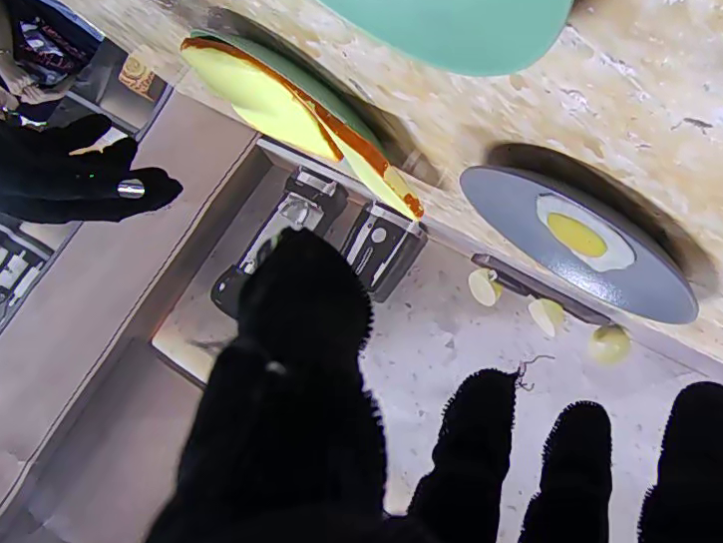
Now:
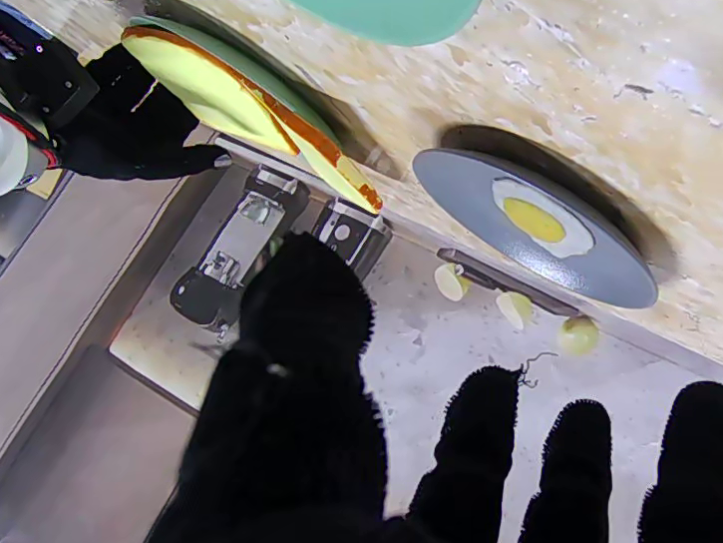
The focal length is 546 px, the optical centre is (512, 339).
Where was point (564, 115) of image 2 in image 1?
[619, 141]
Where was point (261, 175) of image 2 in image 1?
[301, 176]
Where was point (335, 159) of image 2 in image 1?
[382, 169]
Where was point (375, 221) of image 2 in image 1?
[411, 224]
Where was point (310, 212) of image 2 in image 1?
[348, 214]
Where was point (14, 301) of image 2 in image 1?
[61, 294]
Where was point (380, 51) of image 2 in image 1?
[437, 72]
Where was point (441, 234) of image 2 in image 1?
[476, 240]
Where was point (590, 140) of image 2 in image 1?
[642, 165]
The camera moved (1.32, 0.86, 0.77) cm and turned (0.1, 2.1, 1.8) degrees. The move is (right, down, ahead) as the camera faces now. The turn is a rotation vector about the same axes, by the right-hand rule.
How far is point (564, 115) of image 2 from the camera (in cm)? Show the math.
Same point in image 1: (619, 141)
Lens distortion: small
Corrected for the turn = (619, 141) rotated by (-0.1, -2.1, -1.8) degrees = (592, 140)
Shift in x = 592 − 564 = 28 px
Pixels from centre = 592 − 512 = 80 px
Depth = (focal length × move right − pixels from centre × move ahead) ÷ shift = (546 × 1.32 − 80 × 0.77) ÷ 28 = (720.72 − 61.6) ÷ 28 = 659.12 ÷ 28 = 23.5 cm
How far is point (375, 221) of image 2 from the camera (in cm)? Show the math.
Same point in image 1: (411, 224)
Lens distortion: small
Corrected for the turn = (411, 224) rotated by (-0.1, -2.1, -1.8) degrees = (387, 228)
Shift in x = 387 − 375 = 12 px
Pixels from centre = 387 − 512 = -125 px
Depth = (focal length × move right − pixels from centre × move ahead) ÷ shift = (546 × 1.32 − (-125) × 0.77) ÷ 12 = (720.72 − (-96.25)) ÷ 12 = 816.97 ÷ 12 = 68.1 cm
